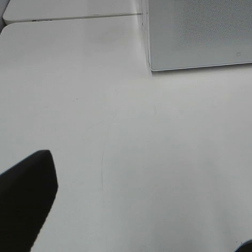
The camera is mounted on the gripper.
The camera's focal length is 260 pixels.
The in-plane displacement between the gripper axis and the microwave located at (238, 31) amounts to 148 mm right and 35 mm up.
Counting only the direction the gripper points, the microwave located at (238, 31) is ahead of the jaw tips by 407 mm.
